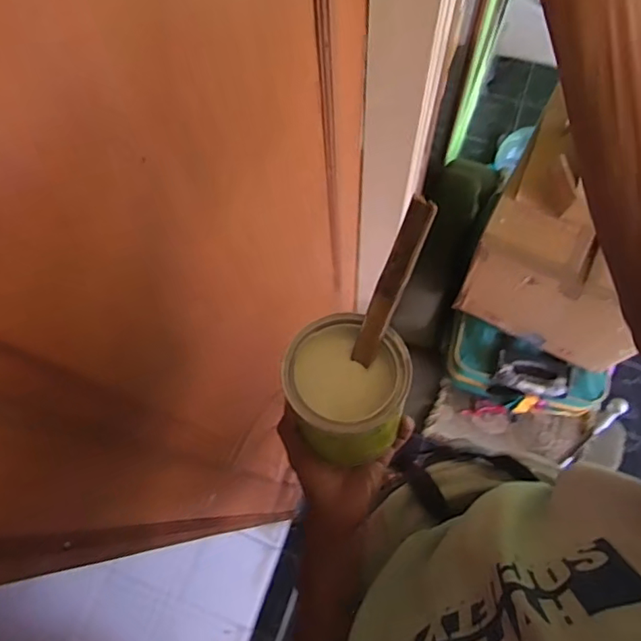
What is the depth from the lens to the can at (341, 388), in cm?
47.4
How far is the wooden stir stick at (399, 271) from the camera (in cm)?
42.1
